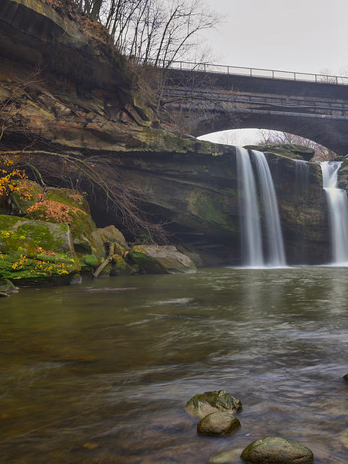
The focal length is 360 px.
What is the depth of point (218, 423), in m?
2.350
